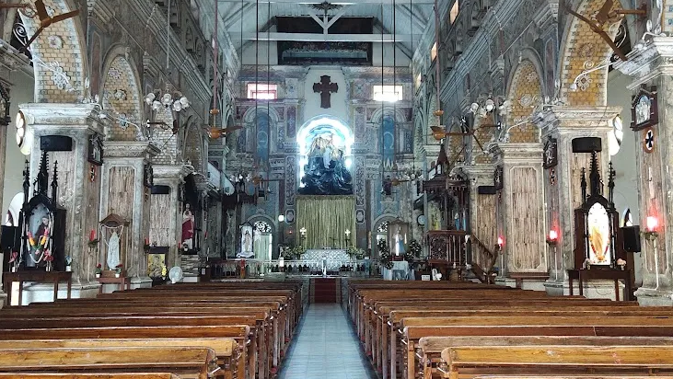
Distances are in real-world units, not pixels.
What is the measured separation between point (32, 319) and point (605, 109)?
9313mm

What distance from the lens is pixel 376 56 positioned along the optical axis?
3082cm

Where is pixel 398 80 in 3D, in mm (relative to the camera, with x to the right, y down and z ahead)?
(2649, -4683, 30787)

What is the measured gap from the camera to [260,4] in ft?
89.6

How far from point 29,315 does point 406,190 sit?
23.6 meters

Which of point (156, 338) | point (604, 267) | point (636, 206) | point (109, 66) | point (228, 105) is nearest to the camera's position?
point (156, 338)

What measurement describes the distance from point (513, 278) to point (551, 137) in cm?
324

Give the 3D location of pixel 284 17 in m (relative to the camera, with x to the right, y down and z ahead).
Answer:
(-2.12, -7.07, 29.56)

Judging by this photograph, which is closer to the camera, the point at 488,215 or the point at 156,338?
the point at 156,338

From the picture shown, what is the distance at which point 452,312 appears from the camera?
658 centimetres

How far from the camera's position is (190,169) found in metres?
18.6

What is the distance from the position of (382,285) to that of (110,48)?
642 cm

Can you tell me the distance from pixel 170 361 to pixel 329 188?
26.3 meters

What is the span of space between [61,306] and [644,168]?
703 centimetres

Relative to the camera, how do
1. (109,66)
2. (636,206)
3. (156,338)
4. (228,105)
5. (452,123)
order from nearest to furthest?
1. (156,338)
2. (109,66)
3. (636,206)
4. (452,123)
5. (228,105)

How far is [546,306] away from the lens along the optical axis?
742cm

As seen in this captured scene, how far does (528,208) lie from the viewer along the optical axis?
576 inches

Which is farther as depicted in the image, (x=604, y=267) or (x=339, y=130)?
(x=339, y=130)

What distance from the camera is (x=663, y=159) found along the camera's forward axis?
8.39 metres

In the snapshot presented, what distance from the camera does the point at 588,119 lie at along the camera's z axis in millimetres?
11850

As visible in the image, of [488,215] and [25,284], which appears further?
[488,215]

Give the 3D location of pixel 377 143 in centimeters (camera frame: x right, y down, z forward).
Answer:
(175, -196, 3032)

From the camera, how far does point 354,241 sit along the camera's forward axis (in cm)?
2996
